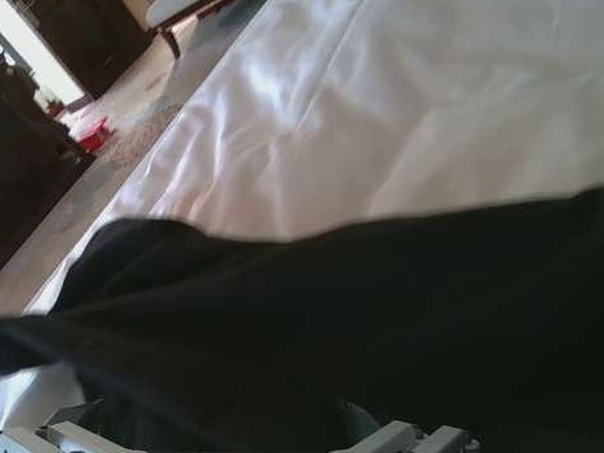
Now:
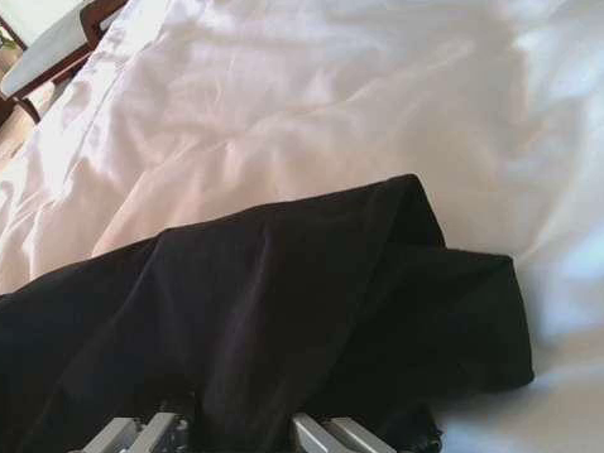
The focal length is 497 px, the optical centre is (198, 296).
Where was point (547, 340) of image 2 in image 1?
out of view
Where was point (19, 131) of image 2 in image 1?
[156, 65]
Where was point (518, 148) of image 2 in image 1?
out of view
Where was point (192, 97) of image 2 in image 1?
[507, 18]
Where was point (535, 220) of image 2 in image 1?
out of view
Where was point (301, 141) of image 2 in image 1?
out of view
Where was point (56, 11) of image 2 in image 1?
out of view
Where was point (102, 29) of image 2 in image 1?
out of view
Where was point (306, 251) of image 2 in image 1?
out of view
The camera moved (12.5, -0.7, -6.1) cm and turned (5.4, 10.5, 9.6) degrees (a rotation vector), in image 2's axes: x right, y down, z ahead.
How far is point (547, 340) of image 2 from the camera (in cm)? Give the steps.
Match in image 1: out of view, so can't triangulate
Estimated depth ~ 16.9 cm
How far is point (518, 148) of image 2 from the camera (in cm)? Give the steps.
Match in image 1: out of view, so can't triangulate
Estimated depth ~ 22.2 cm
